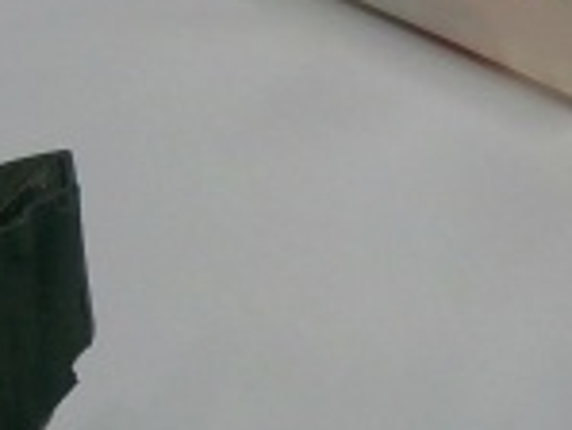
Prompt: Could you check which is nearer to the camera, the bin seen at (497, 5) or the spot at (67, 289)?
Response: the spot at (67, 289)

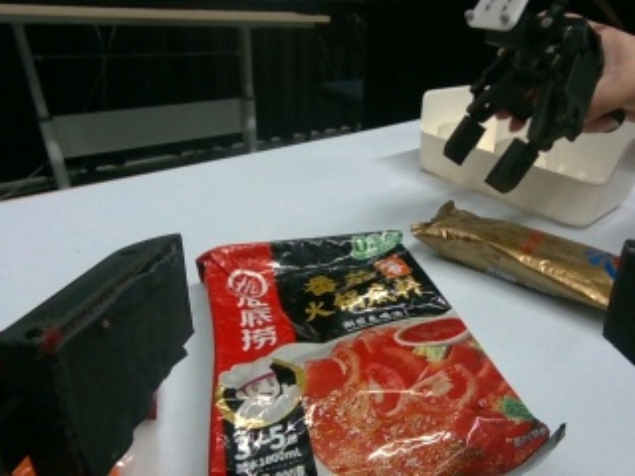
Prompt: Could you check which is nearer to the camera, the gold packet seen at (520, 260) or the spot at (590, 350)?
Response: the spot at (590, 350)

